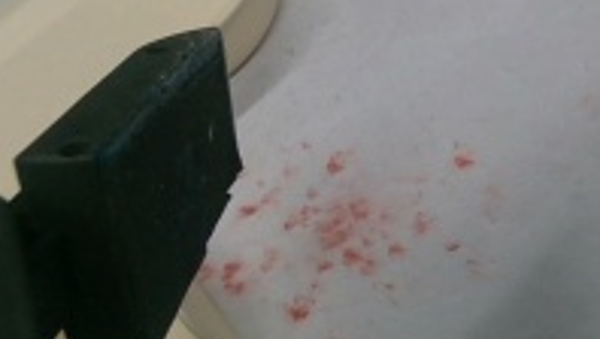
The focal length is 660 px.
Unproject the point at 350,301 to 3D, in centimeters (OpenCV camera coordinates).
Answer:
(1.2, 2.9, 15.0)

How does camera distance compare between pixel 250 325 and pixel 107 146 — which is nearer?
pixel 107 146

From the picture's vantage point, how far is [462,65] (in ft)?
0.540

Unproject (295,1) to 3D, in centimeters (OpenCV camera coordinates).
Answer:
(-0.1, -5.1, 19.8)

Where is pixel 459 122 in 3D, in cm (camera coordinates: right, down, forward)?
(3.9, -1.1, 15.8)

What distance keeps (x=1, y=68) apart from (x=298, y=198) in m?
0.124

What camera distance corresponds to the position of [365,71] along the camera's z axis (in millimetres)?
176

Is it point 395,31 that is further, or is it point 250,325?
point 395,31

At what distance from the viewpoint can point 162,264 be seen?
0.088 meters

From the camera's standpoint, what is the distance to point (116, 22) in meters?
0.224

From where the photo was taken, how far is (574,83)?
5.87 inches

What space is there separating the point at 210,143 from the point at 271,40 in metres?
0.099

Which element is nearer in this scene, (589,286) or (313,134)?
(589,286)

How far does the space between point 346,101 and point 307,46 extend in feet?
0.079

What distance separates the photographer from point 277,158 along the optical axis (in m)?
0.175

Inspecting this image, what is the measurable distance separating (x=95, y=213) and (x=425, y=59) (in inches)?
4.42

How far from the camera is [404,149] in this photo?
16.1 cm

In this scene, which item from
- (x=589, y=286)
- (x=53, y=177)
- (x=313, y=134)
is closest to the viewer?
(x=53, y=177)

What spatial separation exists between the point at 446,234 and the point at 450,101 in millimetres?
35

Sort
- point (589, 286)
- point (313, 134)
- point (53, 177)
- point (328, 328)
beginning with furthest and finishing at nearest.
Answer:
1. point (313, 134)
2. point (328, 328)
3. point (589, 286)
4. point (53, 177)

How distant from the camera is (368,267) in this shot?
151mm

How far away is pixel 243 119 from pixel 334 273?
5.4 centimetres

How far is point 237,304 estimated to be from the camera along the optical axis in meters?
0.161
